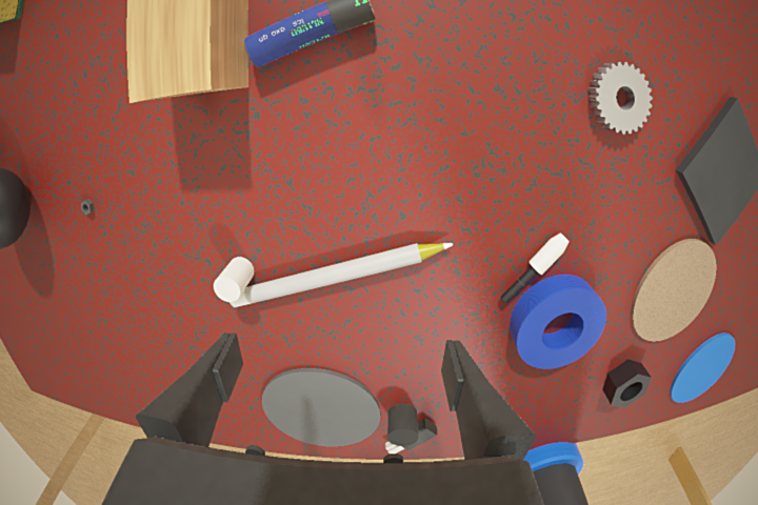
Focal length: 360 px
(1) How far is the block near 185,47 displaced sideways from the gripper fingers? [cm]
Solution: 7.0 centimeters to the left
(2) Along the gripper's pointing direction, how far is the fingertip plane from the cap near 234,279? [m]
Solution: Around 0.071 meters
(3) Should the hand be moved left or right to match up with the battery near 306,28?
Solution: Left
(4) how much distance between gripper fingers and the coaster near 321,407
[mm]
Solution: Around 170 millimeters
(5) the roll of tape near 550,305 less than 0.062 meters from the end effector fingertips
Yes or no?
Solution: No
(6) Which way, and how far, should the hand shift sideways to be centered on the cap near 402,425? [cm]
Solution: 3.4 centimeters to the right
